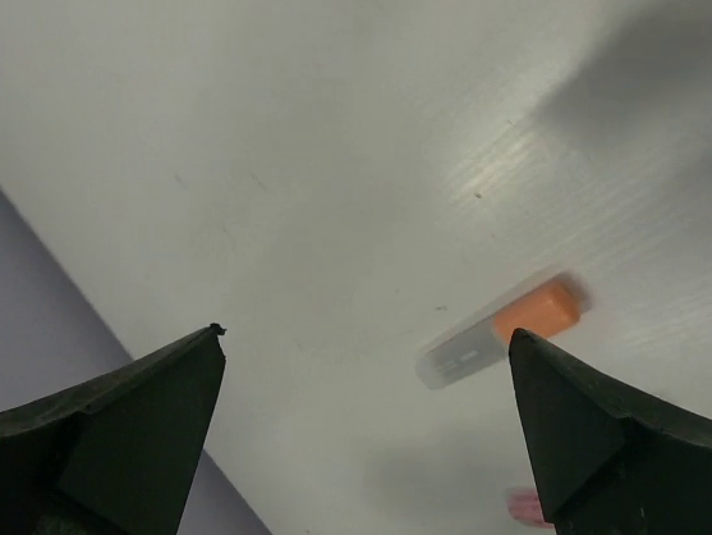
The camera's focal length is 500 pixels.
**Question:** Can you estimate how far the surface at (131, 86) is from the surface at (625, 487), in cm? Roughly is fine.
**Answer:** Approximately 42 centimetres.

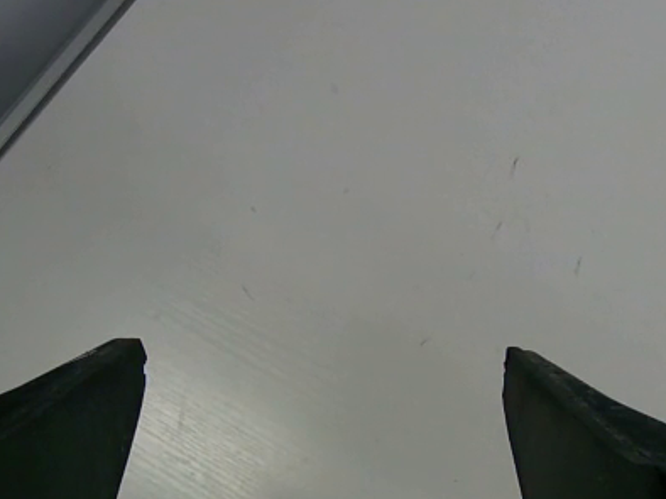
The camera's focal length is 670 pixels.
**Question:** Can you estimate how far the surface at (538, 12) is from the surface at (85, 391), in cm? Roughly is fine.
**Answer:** Approximately 53 centimetres.

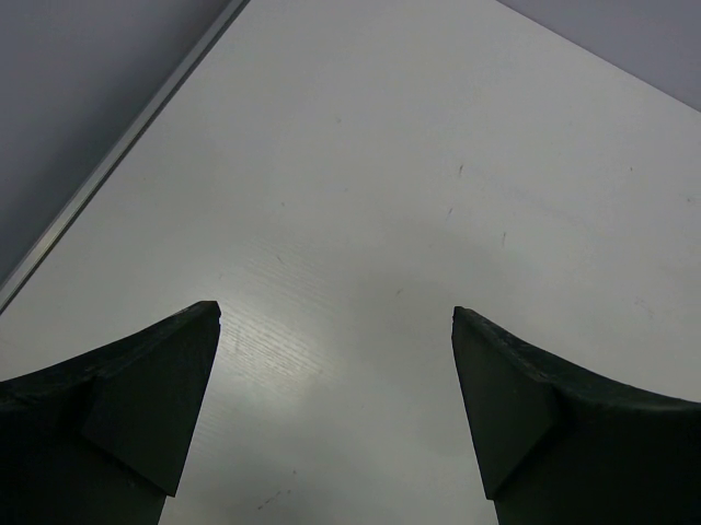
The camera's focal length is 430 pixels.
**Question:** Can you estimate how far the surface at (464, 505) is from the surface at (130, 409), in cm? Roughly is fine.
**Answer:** Approximately 36 centimetres.

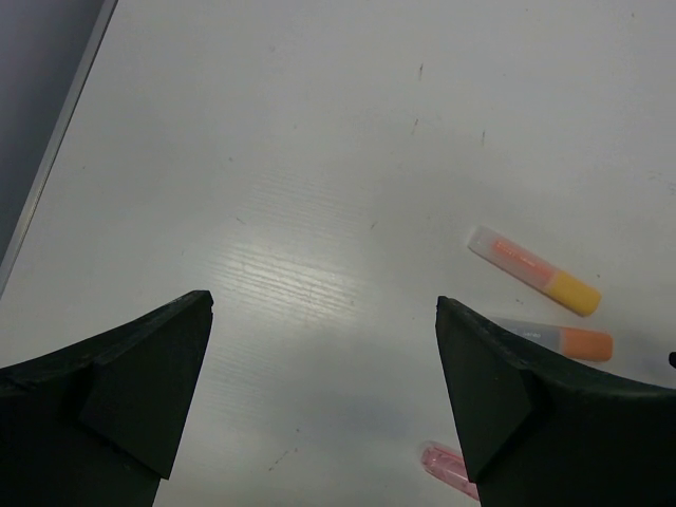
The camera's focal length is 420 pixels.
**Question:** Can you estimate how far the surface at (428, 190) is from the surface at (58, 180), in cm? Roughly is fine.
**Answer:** Approximately 33 centimetres.

